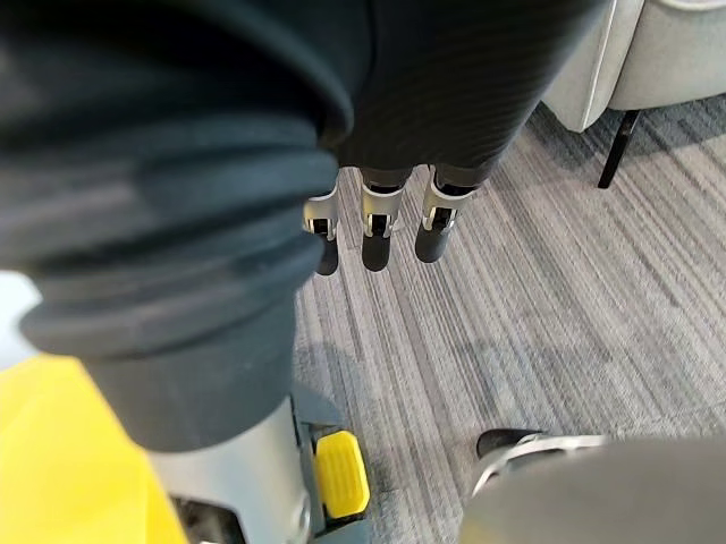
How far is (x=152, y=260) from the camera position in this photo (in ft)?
0.151

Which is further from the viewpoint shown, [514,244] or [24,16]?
[514,244]

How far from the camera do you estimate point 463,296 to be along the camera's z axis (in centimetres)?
62.4

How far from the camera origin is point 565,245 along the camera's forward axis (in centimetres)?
59.6

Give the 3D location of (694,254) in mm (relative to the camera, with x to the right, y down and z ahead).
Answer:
(532, -50, 524)

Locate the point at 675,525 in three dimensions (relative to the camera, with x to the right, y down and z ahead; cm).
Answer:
(9.6, 7.1, 9.8)

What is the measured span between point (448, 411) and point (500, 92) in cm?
56.8

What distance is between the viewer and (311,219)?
0.142 metres

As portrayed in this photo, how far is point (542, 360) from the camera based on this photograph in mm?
541

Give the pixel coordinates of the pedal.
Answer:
(339, 474)

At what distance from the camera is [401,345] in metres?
0.630

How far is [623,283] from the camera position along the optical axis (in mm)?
543

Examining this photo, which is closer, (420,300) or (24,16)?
(24,16)

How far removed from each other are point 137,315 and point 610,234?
0.714m

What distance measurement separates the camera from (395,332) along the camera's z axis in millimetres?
643

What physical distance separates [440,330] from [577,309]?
0.219m

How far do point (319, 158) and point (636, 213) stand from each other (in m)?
0.719
